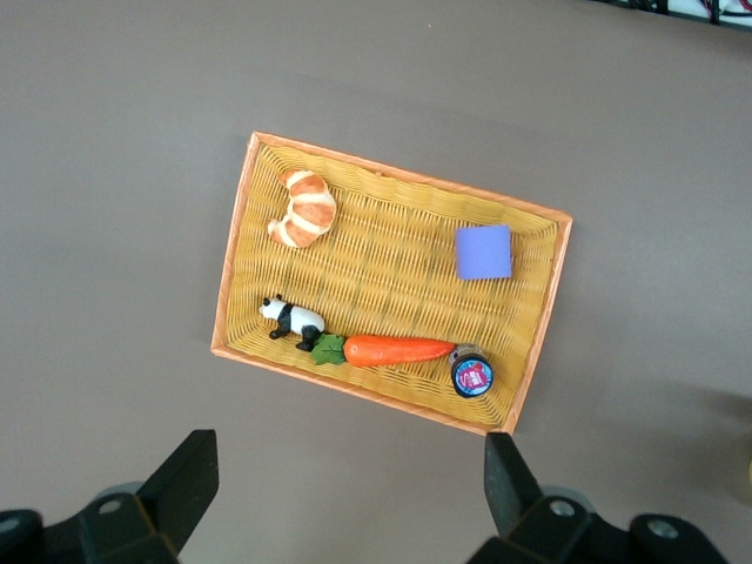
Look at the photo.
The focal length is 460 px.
Q: to reach the croissant located at (x=311, y=208) the gripper should move how much each direction in its frame
A: Move 2.9 in left, 4.9 in up and 16.1 in forward.
